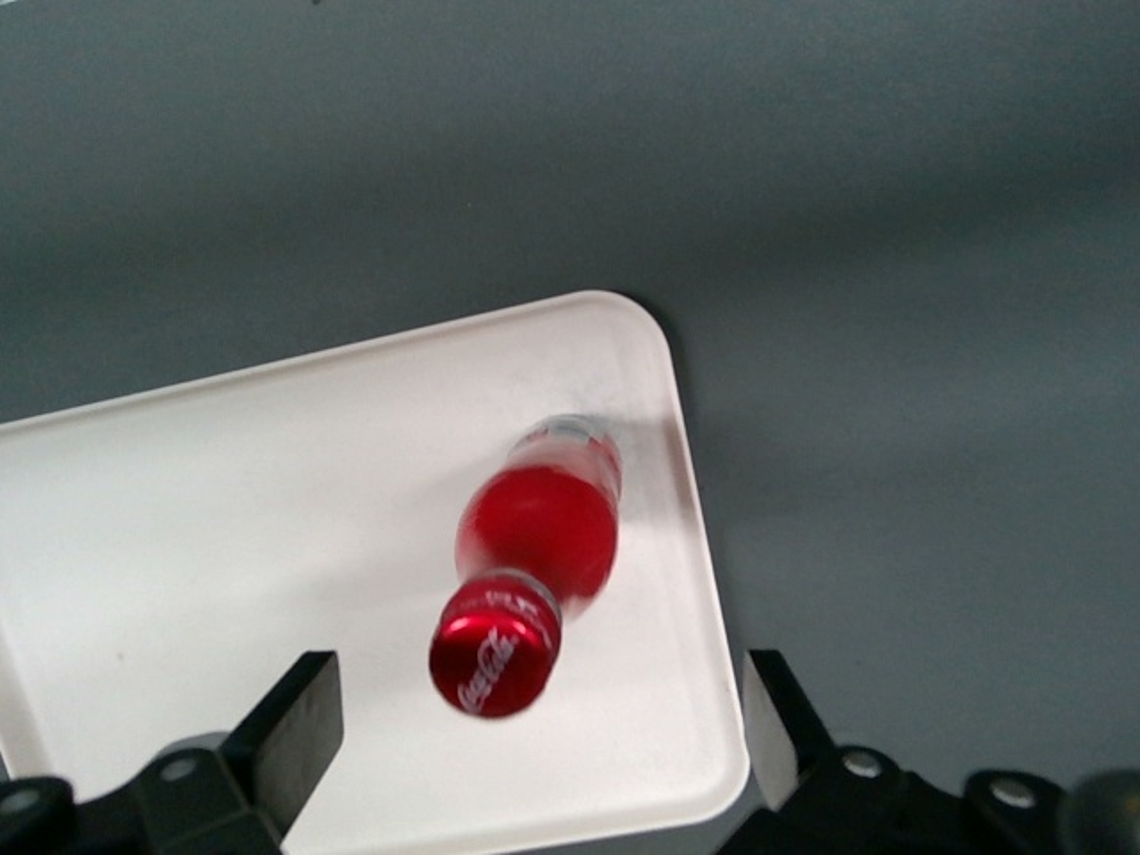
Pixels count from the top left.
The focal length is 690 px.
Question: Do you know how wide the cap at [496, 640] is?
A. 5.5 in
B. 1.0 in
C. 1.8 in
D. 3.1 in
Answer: B

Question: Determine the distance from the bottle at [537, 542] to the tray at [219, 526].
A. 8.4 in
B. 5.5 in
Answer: A

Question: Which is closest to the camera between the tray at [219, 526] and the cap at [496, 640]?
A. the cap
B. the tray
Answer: A

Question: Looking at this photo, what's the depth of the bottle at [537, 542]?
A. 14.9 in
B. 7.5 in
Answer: B

